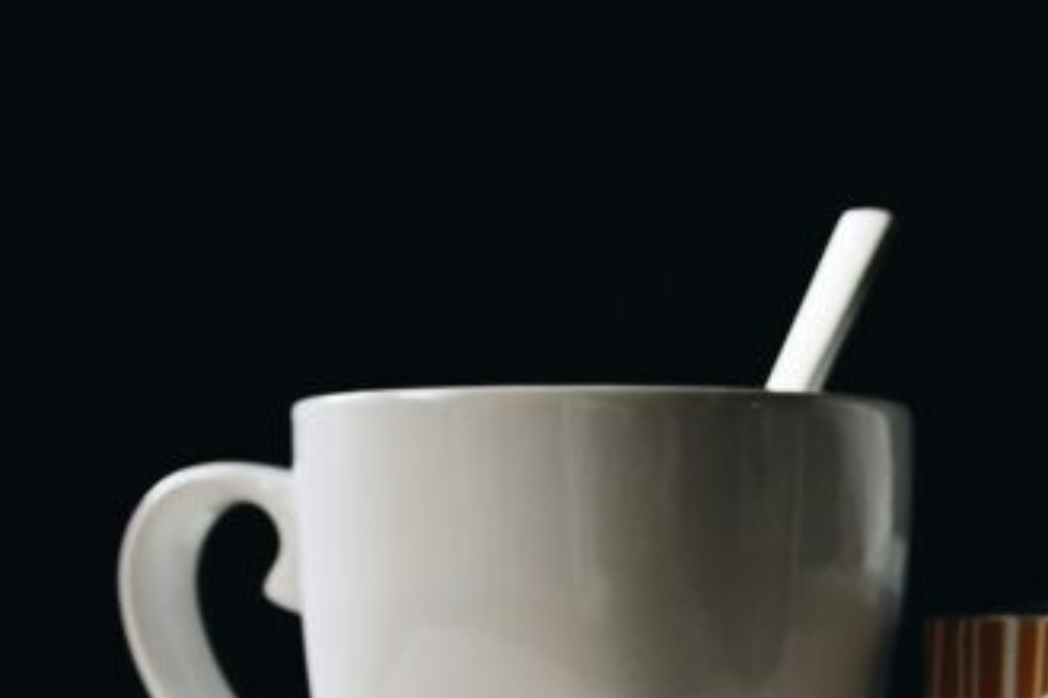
distance from the white spoon at (x=829, y=301) to the white ceramic cup at (x=555, y=661) is roughly 9 cm
Along the camera's viewing axis, the white ceramic cup at (x=555, y=661) is 47 cm out.
In camera coordinates, the white spoon at (x=829, y=301) has a depth of 52 cm.
Of pixel (x=711, y=530) and pixel (x=657, y=250), the camera is closer to pixel (x=711, y=530).
The image puts pixel (x=775, y=454) at a depth of 47 cm.
Pixel (x=657, y=250) and pixel (x=775, y=454) are 16 cm apart.
Pixel (x=711, y=530) lies at a distance from pixel (x=855, y=489) of about 3 cm.
